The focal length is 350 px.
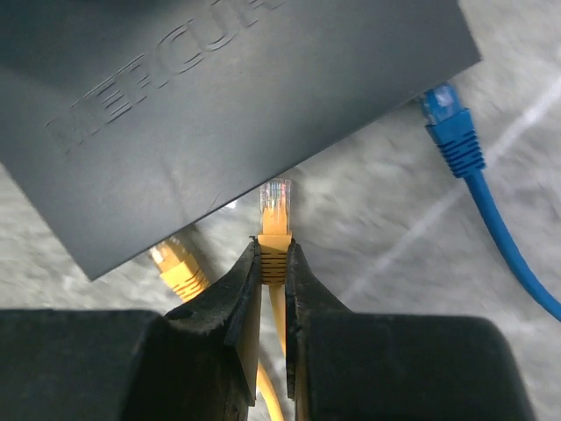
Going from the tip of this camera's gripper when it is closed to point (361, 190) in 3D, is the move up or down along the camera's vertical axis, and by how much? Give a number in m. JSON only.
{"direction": "up", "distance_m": 0.026}

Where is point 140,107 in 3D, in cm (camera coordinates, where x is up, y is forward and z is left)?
(3.3, 11.1, 4.7)

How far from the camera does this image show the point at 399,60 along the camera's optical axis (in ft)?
0.335

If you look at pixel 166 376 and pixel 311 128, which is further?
pixel 311 128

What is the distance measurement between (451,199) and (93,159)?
0.445ft

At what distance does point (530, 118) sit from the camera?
0.129m

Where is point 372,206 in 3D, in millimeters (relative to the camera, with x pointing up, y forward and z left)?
(1, 143, -35)

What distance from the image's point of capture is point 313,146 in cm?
11.1

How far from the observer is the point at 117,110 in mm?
112

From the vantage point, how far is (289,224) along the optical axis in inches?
5.82

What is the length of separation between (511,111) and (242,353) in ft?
0.426

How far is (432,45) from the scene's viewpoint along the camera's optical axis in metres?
0.101

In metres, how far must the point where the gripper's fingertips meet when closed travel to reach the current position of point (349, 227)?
0.033

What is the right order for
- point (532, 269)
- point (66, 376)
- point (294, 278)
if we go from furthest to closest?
point (532, 269)
point (294, 278)
point (66, 376)

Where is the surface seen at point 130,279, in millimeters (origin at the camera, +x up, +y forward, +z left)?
(-33, 162, 74)

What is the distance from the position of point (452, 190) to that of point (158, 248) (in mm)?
122

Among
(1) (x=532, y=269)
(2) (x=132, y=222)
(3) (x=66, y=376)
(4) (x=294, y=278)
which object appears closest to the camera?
(3) (x=66, y=376)

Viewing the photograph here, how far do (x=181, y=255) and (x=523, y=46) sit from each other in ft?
0.497

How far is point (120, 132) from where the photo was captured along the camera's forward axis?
11.3 cm

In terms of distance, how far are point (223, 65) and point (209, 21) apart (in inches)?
0.50

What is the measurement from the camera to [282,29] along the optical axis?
10.1cm

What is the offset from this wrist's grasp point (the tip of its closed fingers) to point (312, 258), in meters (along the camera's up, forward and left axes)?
(-0.003, 0.002, -0.016)

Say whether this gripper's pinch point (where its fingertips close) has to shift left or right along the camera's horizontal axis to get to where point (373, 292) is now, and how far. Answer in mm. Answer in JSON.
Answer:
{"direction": "right", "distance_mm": 44}

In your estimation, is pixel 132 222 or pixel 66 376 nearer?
pixel 66 376

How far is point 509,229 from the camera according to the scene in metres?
0.141

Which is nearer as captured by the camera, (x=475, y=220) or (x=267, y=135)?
(x=267, y=135)

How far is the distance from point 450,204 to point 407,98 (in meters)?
0.056
